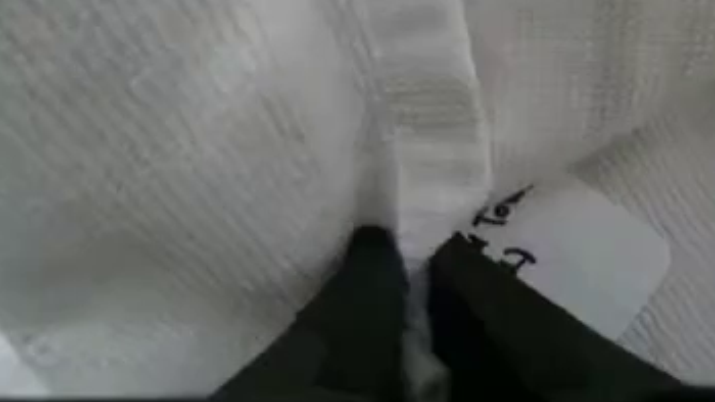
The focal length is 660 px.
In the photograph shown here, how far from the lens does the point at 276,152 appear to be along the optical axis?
0.300 feet

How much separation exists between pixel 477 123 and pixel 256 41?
0.037 meters

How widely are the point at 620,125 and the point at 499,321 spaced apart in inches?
1.95

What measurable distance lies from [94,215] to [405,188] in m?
0.045

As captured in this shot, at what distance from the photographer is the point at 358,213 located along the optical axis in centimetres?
10.3

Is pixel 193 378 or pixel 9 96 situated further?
pixel 193 378

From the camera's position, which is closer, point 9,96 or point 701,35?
point 9,96

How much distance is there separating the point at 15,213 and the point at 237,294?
3.4 cm

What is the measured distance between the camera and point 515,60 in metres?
0.102

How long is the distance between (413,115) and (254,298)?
37 millimetres

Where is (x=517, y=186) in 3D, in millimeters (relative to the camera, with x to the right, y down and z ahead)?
(26, -2, 107)

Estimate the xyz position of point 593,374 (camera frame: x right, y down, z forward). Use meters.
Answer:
(0.022, 0.016, 0.063)

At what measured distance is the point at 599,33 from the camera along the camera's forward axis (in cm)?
10.2

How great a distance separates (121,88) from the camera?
79 mm

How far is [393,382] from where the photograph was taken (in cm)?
6.4

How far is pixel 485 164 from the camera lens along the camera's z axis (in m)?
0.103

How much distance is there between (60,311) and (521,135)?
0.076 m

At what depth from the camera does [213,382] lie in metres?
0.106

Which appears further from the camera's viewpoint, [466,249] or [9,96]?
[466,249]

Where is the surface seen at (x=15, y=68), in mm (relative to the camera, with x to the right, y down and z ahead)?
(-39, -15, 73)

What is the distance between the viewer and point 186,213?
0.091 m
